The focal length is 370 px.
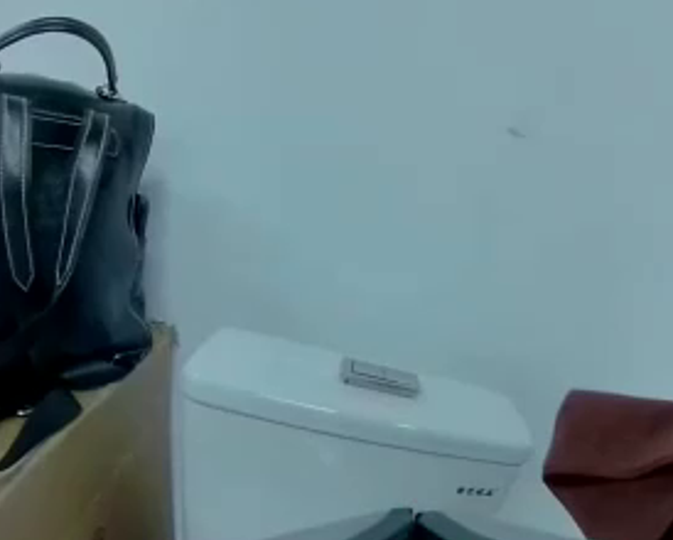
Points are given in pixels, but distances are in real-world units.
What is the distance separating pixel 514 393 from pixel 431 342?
169 millimetres

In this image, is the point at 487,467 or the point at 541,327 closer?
the point at 487,467

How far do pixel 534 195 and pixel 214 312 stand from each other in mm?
477

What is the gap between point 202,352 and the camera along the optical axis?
358mm

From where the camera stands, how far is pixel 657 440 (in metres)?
0.125

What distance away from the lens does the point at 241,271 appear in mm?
519

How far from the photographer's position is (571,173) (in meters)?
0.459

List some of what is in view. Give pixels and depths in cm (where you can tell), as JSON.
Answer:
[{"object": "black bag", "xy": [25, 241]}, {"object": "tank", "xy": [350, 430], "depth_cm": 31.1}]

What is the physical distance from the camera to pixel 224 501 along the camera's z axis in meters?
0.343

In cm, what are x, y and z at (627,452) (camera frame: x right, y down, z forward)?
(14.0, 8.6, 13.0)

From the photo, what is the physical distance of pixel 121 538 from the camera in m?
0.403

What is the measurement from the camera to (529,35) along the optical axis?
437 mm

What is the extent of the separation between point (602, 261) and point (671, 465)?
1.462 ft

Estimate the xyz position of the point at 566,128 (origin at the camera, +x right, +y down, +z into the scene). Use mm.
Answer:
(307, -210, 450)

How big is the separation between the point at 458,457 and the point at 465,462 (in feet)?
0.036

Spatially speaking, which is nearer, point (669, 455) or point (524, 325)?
point (669, 455)

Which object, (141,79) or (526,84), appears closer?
(526,84)

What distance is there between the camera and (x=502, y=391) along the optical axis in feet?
1.689
